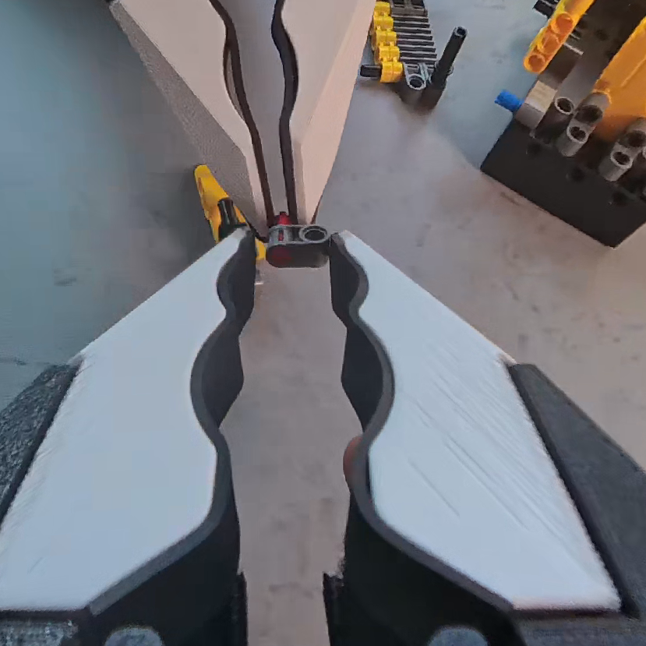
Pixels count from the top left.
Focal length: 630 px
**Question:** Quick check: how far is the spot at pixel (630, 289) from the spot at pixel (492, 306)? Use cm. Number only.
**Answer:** 5.4

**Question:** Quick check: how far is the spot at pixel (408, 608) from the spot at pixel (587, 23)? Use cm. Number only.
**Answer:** 24.1

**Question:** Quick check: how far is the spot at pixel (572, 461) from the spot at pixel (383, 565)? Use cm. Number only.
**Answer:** 2.8

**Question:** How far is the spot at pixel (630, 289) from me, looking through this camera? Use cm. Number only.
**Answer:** 22.4

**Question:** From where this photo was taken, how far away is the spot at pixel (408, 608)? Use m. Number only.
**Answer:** 0.073

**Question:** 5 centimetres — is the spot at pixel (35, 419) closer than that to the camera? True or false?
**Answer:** False.

